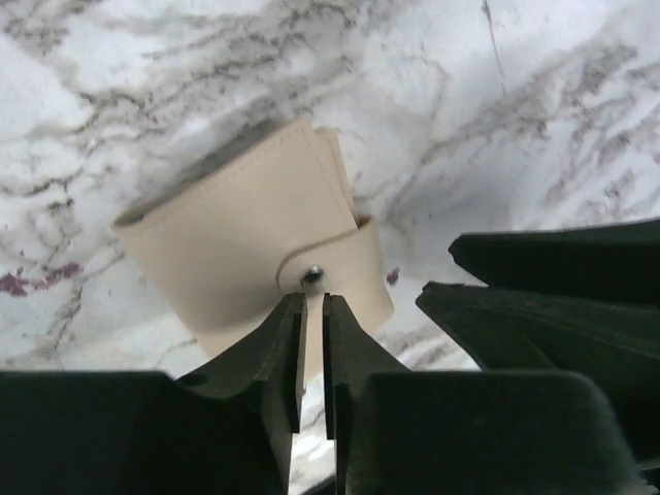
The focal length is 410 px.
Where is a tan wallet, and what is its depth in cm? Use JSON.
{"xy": [232, 242], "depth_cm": 13.4}
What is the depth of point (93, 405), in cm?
3.2
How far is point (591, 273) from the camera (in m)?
0.151
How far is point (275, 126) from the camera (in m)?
0.139
